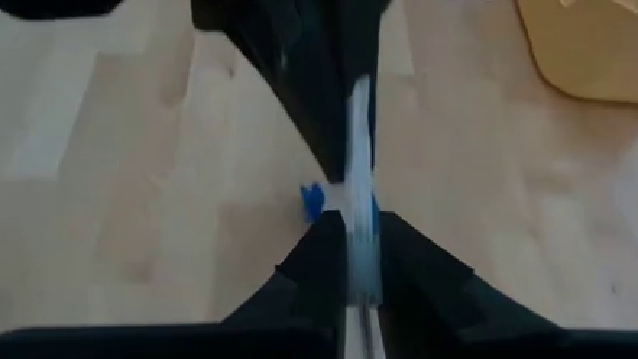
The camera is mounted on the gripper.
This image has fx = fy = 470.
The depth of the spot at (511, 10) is 514 mm.
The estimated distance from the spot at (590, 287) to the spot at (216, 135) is 324 mm.
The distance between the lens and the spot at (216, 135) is 395 mm.
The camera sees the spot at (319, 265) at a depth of 76 mm.
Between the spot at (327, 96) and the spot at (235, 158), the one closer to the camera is the spot at (327, 96).
